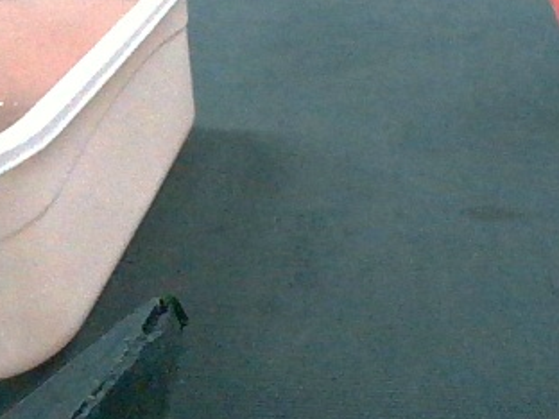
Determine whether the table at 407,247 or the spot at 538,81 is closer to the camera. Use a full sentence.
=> For the table at 407,247 versus the spot at 538,81, closer to the camera is the table at 407,247.
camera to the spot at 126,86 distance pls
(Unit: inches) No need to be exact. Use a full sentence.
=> The camera is separated from the spot at 126,86 by 16 inches.
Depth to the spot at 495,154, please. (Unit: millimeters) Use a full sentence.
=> The estimated depth of the spot at 495,154 from the camera is 533 millimeters.
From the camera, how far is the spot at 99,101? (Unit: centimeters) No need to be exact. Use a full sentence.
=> The range from the camera to the spot at 99,101 is 38 centimeters.
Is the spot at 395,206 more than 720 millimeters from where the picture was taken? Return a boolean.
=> false
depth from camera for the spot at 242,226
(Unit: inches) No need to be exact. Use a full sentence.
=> The spot at 242,226 sits 19 inches from the camera.
